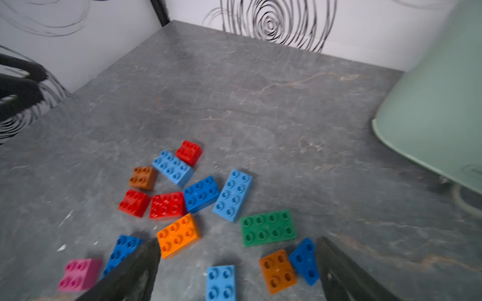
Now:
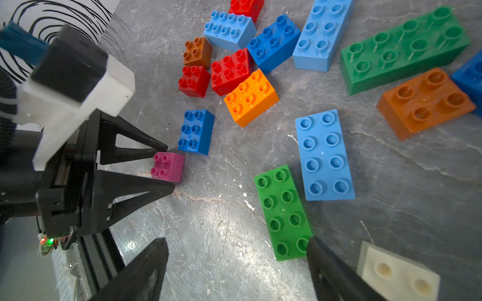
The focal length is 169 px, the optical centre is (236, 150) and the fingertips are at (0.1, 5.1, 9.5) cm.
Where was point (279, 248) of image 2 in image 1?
out of view
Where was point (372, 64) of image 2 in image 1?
[254, 237]
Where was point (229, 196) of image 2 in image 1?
out of view
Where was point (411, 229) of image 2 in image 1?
out of view
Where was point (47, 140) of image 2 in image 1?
out of view
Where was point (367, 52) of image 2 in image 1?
[252, 226]
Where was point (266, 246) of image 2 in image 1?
out of view
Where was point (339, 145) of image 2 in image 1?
[231, 298]
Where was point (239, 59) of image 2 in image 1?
[175, 201]
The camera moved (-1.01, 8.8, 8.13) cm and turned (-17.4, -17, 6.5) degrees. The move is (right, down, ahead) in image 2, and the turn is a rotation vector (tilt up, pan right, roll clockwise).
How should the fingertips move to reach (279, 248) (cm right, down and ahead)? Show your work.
Same point in image 1: out of view, so can't triangulate
Depth by eye: about 12.8 cm
Right of the camera: about 3.2 cm
Down from the camera: about 6.9 cm
From the fingertips = (right, down, depth) - fingertips = (3.2, 6.9, 12.8) - (0.1, 5.1, 9.5) = (3.1, 1.8, 3.3) cm
Would closing now pinch that exact spot? no
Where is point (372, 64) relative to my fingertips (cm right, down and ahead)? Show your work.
Same point in image 1: (254, 237)
Lens distortion: small, but non-square pixels can throw off triangulation
Depth by eye: about 12.6 cm
Right of the camera: about 10.2 cm
Down from the camera: about -6.0 cm
From the fingertips = (right, down, depth) - fingertips = (10.2, -6.0, 12.6) - (0.1, 5.1, 9.5) = (10.1, -11.1, 3.1) cm
Would closing now pinch that exact spot? no
